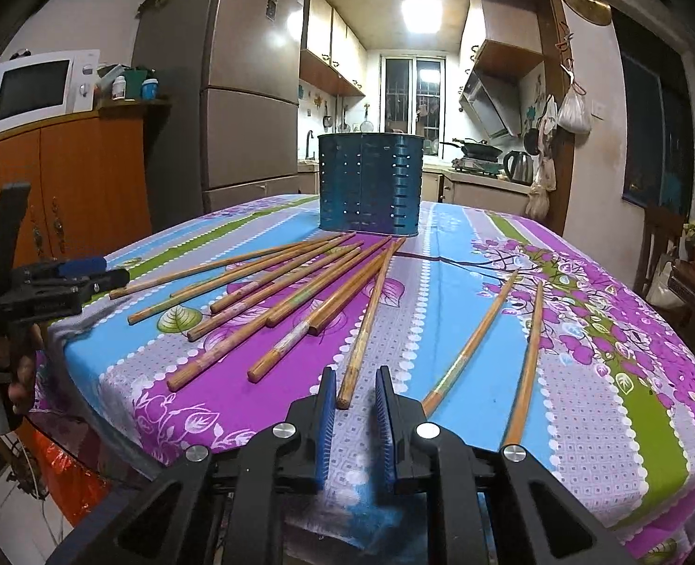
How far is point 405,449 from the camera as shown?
6.8cm

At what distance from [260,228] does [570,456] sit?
1.473ft

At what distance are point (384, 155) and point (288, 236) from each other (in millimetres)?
168

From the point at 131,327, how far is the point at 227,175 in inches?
32.94

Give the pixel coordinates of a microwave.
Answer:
(36,91)

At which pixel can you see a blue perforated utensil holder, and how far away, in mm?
[370, 184], 371 mm

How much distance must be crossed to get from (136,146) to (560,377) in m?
1.142

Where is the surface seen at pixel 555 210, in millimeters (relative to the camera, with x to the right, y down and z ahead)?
(1017, -372, 1123)

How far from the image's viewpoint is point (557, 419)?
3.89 inches

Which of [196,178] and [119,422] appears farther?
[196,178]

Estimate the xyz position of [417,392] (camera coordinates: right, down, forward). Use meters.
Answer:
(0.033, 0.051, 0.127)

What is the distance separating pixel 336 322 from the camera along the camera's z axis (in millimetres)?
186

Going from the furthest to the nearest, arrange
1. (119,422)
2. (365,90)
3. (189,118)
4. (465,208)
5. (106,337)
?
1. (365,90)
2. (189,118)
3. (465,208)
4. (106,337)
5. (119,422)

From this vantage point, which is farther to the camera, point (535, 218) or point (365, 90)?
point (365, 90)

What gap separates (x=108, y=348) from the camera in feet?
0.479

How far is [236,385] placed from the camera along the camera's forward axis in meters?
0.129

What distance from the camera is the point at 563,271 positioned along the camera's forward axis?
28.2 centimetres

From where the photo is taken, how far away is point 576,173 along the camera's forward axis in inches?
38.26

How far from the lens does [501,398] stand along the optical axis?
0.118m

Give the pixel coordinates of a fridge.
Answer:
(247, 98)

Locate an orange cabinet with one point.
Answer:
(74,187)

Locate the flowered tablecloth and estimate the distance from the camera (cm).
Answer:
(589,393), 10.9 cm
